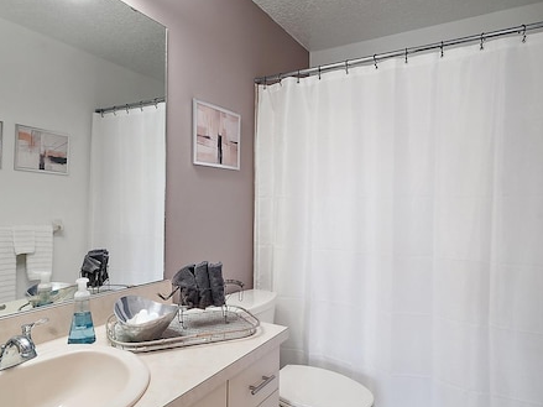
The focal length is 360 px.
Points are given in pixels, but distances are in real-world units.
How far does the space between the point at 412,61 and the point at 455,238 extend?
0.88 m

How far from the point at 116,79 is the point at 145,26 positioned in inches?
11.3

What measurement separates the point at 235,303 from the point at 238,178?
70cm

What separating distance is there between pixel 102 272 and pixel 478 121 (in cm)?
172

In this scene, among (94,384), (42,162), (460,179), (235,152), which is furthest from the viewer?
(235,152)

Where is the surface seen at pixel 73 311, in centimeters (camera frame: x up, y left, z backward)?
(-36, 66, -117)

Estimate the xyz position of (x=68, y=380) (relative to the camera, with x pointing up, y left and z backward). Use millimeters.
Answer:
(-484, 556, -954)

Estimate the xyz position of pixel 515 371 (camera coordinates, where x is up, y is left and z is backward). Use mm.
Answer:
(-723, -1041, -1602)

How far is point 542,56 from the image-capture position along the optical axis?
1.59 metres

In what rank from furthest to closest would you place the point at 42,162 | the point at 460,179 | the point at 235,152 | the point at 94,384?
1. the point at 235,152
2. the point at 460,179
3. the point at 42,162
4. the point at 94,384

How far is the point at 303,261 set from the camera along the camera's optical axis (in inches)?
81.6

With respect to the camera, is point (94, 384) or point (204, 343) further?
point (204, 343)

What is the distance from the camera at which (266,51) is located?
2.34m

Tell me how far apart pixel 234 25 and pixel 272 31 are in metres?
0.44

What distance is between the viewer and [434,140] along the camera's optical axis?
5.86 feet

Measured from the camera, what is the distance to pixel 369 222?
75.0 inches

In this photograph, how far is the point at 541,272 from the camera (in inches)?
61.7

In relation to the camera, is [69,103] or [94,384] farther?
[69,103]

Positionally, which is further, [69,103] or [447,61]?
[447,61]

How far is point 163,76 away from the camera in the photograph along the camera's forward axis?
1569mm

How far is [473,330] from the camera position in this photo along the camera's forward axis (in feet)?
5.49

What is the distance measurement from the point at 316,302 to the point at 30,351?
1.44 metres

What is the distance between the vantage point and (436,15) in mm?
2375
